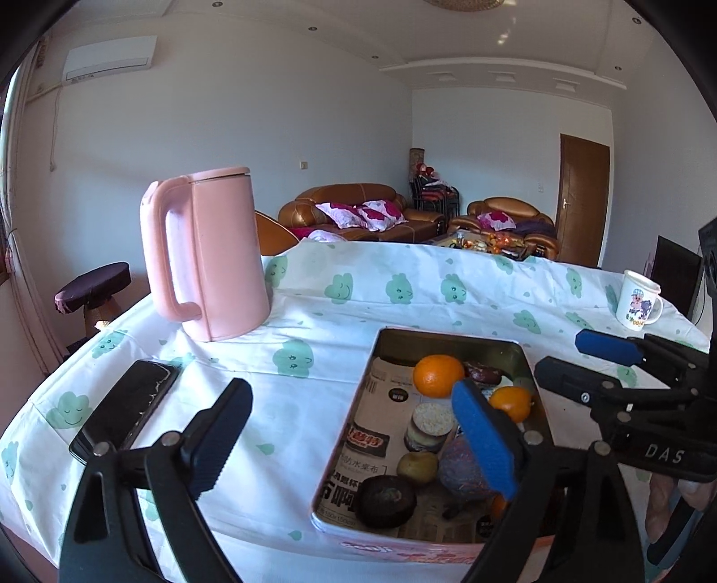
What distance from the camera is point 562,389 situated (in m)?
0.11

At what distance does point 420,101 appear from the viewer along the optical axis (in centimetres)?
377.1

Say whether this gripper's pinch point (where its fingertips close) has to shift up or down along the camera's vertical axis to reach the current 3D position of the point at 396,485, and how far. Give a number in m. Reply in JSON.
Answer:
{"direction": "down", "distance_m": 0.074}

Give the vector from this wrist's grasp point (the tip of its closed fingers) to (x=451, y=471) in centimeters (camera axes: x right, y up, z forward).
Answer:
(6.2, -6.6, 0.8)

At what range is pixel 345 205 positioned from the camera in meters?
2.78

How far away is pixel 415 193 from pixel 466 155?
3.720ft

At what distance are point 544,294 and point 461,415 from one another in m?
0.46

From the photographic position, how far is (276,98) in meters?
2.14

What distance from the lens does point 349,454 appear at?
0.18 meters

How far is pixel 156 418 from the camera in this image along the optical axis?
20.1 centimetres

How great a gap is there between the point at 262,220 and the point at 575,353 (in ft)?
4.42

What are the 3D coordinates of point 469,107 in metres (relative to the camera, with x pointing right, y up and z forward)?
(1.971, 3.292, 3.332)

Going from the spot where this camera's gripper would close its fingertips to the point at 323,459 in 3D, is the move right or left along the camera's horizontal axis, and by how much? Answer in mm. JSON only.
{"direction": "left", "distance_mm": 21}

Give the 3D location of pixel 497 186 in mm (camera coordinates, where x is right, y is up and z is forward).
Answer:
(2341, 1913, 3616)

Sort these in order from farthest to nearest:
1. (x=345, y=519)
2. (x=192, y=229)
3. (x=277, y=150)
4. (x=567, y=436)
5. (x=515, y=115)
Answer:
1. (x=515, y=115)
2. (x=277, y=150)
3. (x=192, y=229)
4. (x=567, y=436)
5. (x=345, y=519)

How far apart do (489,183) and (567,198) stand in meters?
1.34

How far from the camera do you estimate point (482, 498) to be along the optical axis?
0.13 metres

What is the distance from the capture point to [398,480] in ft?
0.47

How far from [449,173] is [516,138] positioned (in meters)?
1.36

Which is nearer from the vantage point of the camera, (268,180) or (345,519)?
(345,519)

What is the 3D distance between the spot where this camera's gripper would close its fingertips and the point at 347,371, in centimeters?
15.2

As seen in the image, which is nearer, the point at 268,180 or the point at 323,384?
the point at 323,384

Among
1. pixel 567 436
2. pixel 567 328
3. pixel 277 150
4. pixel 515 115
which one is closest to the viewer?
pixel 567 436

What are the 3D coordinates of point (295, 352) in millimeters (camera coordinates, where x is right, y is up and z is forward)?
(-62, -51, 303)

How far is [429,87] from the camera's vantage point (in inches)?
138.86

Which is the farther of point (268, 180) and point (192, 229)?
point (268, 180)

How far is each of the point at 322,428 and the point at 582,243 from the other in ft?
15.50
